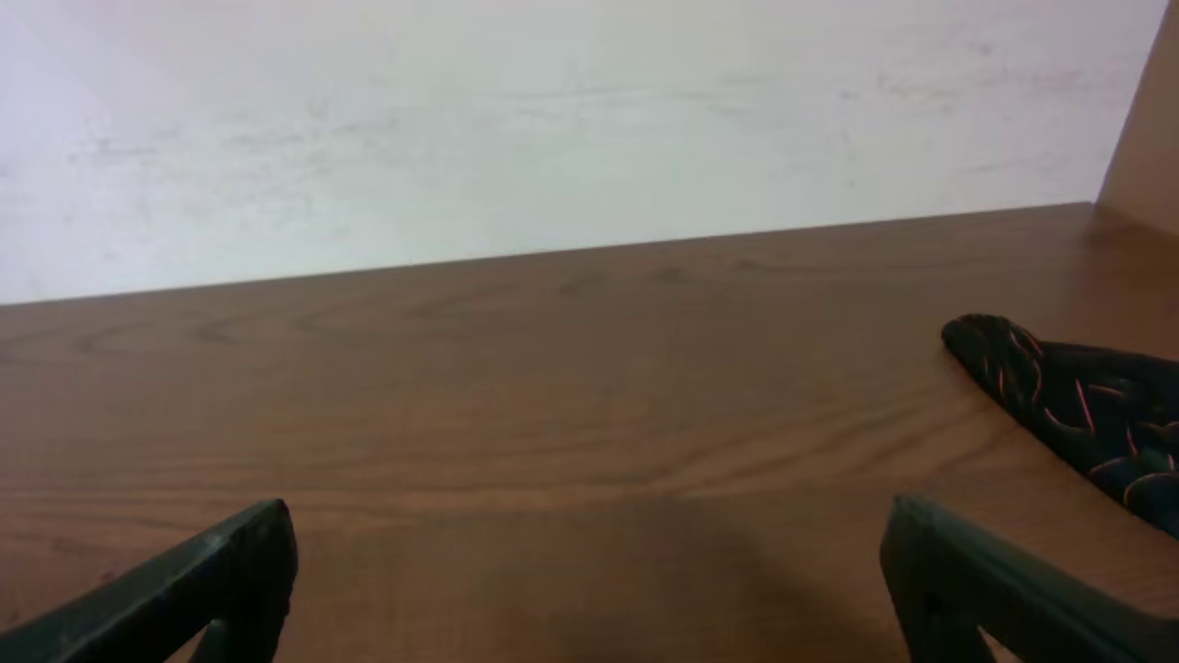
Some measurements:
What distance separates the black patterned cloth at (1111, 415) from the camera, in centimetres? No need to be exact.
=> Looks like 33 cm.
